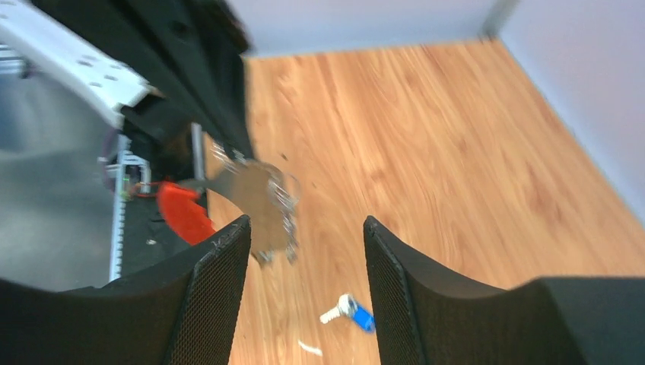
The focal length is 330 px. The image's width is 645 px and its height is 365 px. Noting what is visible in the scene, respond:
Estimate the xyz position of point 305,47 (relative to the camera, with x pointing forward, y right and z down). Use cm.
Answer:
(75.2, -3.3, -30.6)

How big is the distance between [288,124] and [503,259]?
1.374 feet

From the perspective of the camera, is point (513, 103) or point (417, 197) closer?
point (417, 197)

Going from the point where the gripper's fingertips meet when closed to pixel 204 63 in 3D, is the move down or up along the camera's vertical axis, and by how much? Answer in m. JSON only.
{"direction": "up", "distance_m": 0.081}

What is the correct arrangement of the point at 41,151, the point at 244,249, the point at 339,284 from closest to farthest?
the point at 244,249, the point at 339,284, the point at 41,151

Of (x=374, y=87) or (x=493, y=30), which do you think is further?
(x=493, y=30)

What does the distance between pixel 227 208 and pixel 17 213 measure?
11.72 inches

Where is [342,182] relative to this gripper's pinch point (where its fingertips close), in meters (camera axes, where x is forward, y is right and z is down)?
(0.398, 0.044, -0.017)

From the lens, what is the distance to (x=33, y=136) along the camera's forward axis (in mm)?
537

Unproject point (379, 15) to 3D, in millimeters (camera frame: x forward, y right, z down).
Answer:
(731, 134, -371)

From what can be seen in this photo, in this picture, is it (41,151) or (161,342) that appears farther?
(41,151)

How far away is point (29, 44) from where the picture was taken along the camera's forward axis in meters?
0.360

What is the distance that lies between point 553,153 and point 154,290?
740mm

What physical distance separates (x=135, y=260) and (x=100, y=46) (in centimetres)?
36.9

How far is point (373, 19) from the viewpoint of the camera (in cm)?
73.5

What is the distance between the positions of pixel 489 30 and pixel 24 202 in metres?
1.021

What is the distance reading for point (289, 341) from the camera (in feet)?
1.369

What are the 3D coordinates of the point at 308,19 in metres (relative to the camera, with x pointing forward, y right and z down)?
(0.699, -0.024, -0.346)

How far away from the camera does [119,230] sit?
18.42 inches

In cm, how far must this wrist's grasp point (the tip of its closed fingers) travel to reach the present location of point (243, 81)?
12.0

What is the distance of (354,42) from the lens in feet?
2.525

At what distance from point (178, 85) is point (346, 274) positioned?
366 millimetres

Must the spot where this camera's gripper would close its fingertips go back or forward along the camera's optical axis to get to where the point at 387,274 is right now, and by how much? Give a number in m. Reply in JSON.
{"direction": "back", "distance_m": 0.053}

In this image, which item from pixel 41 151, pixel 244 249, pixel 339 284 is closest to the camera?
pixel 244 249

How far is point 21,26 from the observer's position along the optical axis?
359 millimetres

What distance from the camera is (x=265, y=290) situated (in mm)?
447

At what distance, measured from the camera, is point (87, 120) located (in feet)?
1.844
